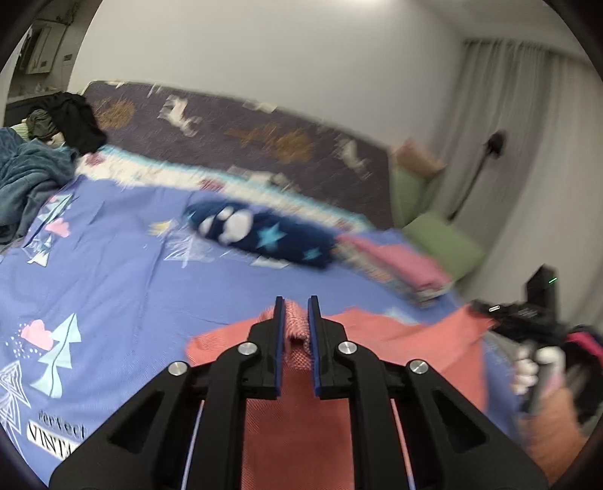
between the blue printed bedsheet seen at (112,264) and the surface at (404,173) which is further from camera The surface at (404,173)
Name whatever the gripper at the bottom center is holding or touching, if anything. a salmon-pink knit garment
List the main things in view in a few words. bed with blue printed sheet, salmon garment, navy star-print fabric, folded pink cloth, green cushions, curtain, dark clothes, two black grippers
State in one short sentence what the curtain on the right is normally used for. It is used to cover a window and block light.
